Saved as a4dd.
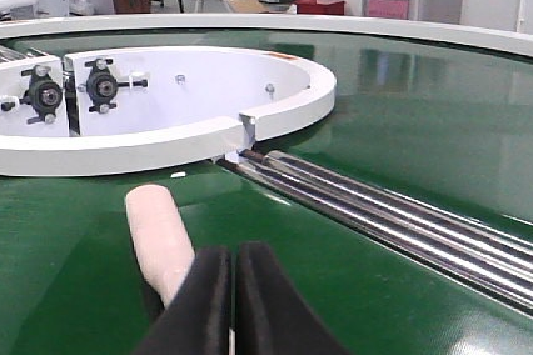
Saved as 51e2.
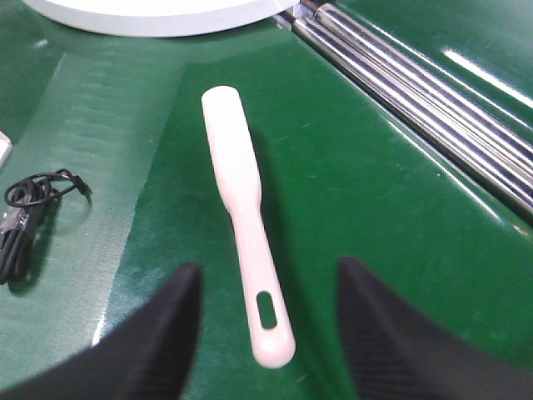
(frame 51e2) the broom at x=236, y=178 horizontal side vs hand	left
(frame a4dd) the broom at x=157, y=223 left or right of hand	left
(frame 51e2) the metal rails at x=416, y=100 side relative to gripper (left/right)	right
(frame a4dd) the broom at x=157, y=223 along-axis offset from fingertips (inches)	12
